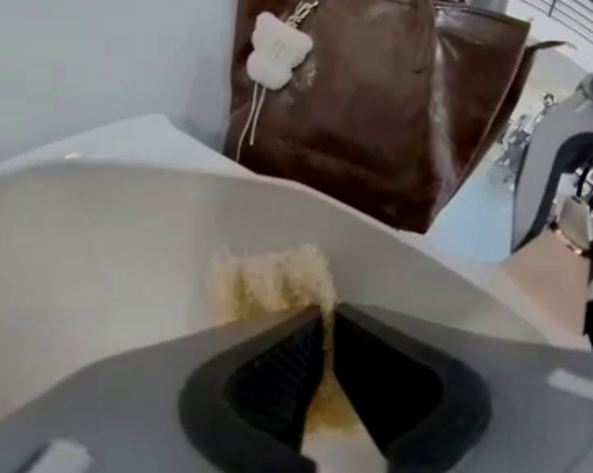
extra depth of the yellowish sponge at (268, 284) over the surface at (393, 344) (mm) = 49
extra depth of the brown bag at (365, 97) over the surface at (536, 324) (mm) = 158
the surface at (360, 27) z distance from camera (mm) = 204
